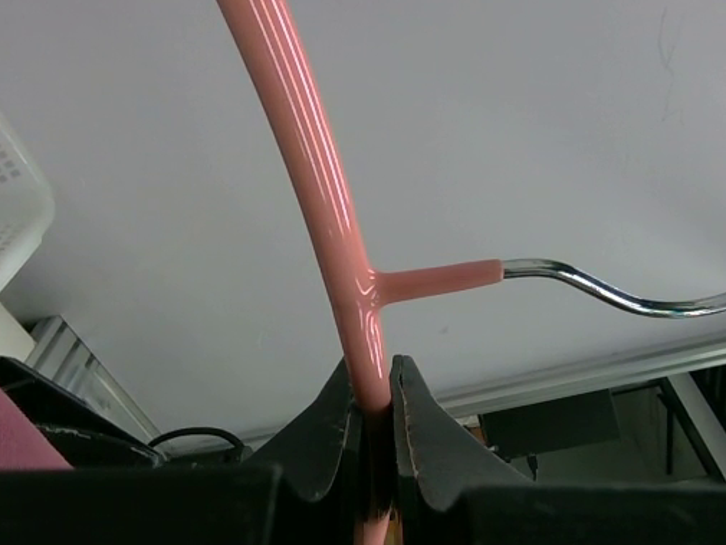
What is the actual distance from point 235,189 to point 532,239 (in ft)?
1.085

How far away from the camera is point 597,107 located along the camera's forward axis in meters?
0.542

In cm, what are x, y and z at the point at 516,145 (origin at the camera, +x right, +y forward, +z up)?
(15.5, 56.4, 12.7)

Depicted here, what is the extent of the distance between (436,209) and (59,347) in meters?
0.486

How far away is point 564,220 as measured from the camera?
0.615 m

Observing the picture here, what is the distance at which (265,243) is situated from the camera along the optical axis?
63.4cm

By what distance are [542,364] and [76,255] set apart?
0.597 m

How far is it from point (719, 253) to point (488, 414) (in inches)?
16.12

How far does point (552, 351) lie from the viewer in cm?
73.2

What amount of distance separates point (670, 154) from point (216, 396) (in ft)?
2.087

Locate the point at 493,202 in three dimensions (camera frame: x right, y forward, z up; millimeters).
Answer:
(140, 602, 75)

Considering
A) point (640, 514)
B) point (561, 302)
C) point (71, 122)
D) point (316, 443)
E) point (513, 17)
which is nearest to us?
point (640, 514)

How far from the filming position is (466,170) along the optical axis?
1.905 feet

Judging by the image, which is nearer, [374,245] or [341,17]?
[341,17]

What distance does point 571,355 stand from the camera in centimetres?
73.7

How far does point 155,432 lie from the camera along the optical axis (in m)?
0.822

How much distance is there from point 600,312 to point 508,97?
1.017 feet

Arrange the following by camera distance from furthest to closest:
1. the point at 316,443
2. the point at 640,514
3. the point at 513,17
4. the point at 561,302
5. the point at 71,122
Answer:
the point at 561,302
the point at 71,122
the point at 513,17
the point at 316,443
the point at 640,514

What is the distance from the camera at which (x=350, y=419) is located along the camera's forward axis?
9.6cm

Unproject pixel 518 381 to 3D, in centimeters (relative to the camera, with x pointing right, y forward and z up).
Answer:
(21.2, 75.6, -14.9)

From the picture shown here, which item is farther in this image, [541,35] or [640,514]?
[541,35]

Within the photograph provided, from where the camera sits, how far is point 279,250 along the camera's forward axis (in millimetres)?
641

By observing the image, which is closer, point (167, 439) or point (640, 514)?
point (640, 514)
